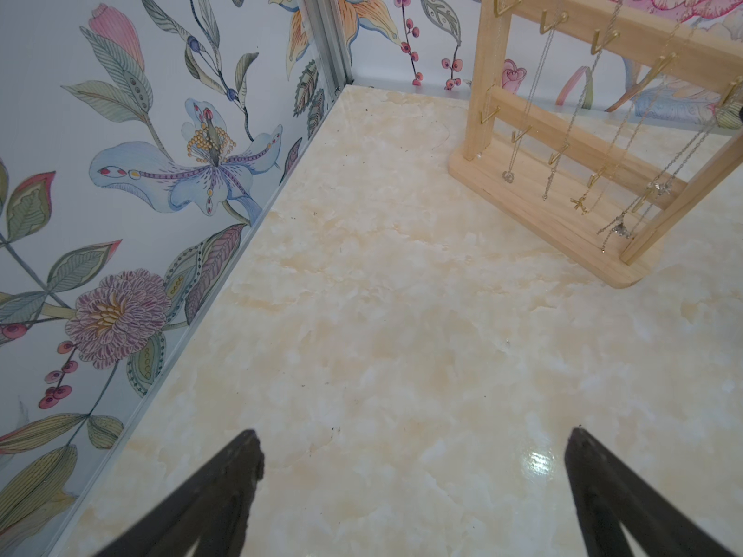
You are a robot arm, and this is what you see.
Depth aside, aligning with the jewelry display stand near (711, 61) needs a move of 17.7cm to the right and 10.9cm up.
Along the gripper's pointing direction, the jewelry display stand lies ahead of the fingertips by 15.6cm.
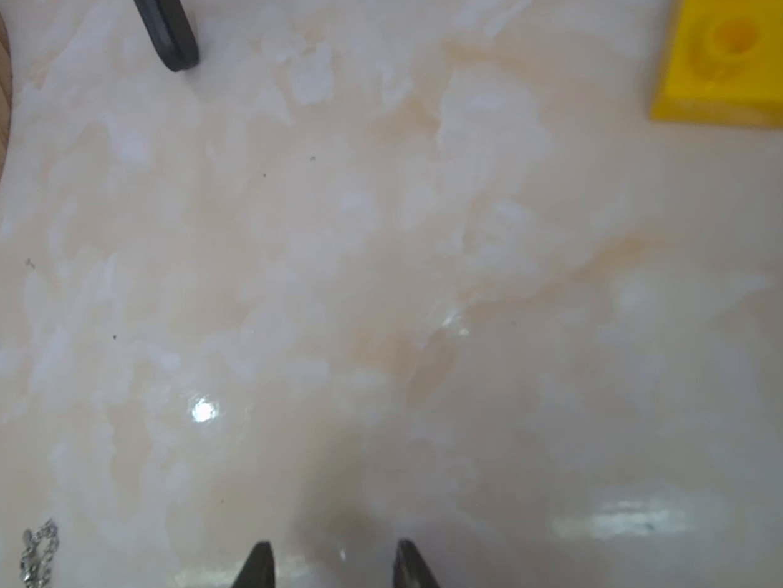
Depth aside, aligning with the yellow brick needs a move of 8.5cm to the right and 9.8cm up.
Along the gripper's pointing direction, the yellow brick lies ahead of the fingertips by 3.3cm.
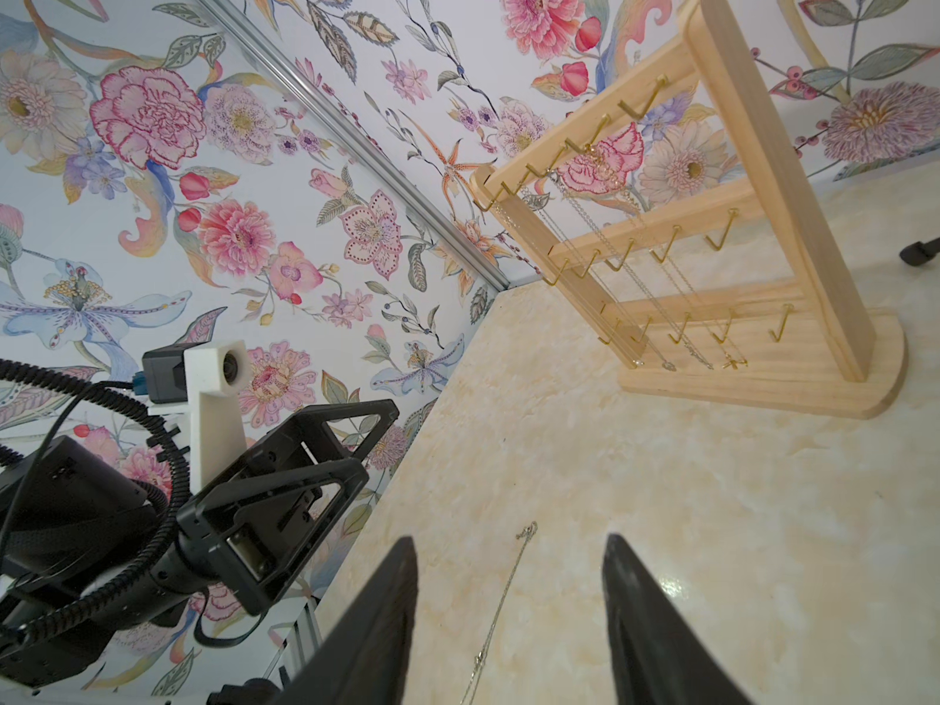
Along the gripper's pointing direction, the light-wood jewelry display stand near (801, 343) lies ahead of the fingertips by 24.2cm.
